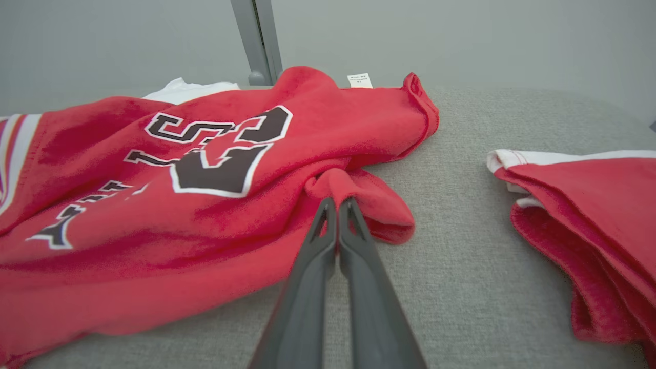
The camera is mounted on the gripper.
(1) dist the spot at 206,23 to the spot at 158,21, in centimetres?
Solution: 10.3 centimetres.
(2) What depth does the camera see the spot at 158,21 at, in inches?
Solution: 19.7 inches.
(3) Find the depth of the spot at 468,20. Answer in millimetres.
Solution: 467 millimetres.
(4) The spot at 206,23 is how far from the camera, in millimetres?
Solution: 501 millimetres.
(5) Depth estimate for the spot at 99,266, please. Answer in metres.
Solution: 0.120 metres.
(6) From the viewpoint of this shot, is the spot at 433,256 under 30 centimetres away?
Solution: Yes.
